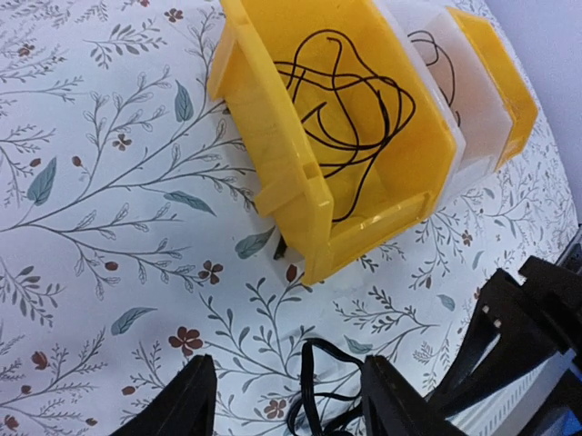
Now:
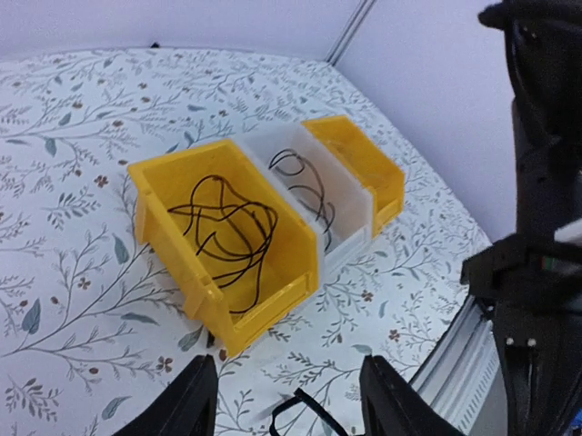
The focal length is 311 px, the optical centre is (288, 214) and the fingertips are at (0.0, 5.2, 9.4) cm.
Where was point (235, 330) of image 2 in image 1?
[330, 246]
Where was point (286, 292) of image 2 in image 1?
[400, 210]
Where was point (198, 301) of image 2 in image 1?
[288, 195]
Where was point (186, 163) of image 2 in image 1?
[300, 5]
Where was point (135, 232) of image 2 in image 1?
[209, 83]
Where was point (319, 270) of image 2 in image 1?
[442, 192]
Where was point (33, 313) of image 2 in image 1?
[44, 177]
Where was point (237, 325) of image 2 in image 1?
[334, 240]
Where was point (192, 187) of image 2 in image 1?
[300, 40]
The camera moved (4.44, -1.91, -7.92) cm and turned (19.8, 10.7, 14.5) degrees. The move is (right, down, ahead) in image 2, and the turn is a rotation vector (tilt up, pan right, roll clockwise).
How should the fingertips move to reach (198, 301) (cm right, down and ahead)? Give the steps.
Match in image 1: (288, 195)
Lens distortion: too large to triangulate
Estimated depth ≈ 23.1 cm
Right of the camera ≈ -7.1 cm
Down from the camera ≈ 6.9 cm
Offset = (right, down, depth) - fingertips = (-7.1, 6.9, 23.1) - (0.0, 5.2, 9.4) = (-7.1, 1.7, 13.7) cm
Between the fingers? no
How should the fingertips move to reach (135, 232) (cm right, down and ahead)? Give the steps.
Match in image 1: (209, 83)
Lens distortion: too large to triangulate
Estimated depth ≈ 28.4 cm
Right of the camera ≈ -15.2 cm
Down from the camera ≈ 1.8 cm
Offset = (right, down, depth) - fingertips = (-15.2, 1.8, 28.4) - (0.0, 5.2, 9.4) = (-15.2, -3.4, 19.0) cm
Between the fingers? no
